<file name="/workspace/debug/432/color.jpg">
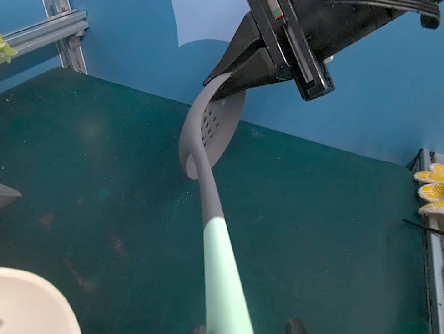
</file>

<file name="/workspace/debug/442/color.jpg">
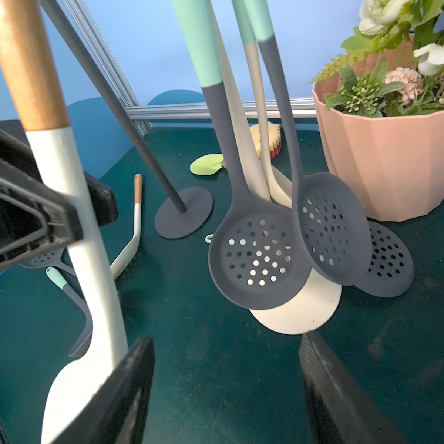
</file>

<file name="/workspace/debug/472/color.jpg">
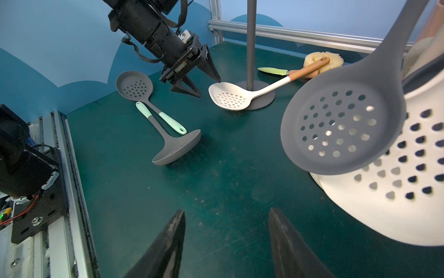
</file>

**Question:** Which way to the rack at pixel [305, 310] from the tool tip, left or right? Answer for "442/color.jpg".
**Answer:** Easy: right.

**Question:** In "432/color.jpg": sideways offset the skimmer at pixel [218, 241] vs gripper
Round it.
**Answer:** It's 1 centimeter left.

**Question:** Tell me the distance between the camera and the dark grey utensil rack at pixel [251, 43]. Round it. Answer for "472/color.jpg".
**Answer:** 35 centimeters, roughly.

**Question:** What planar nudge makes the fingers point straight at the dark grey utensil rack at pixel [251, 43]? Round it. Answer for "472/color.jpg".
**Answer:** Needs 6 centimeters right and 9 centimeters up to point at the dark grey utensil rack at pixel [251, 43].

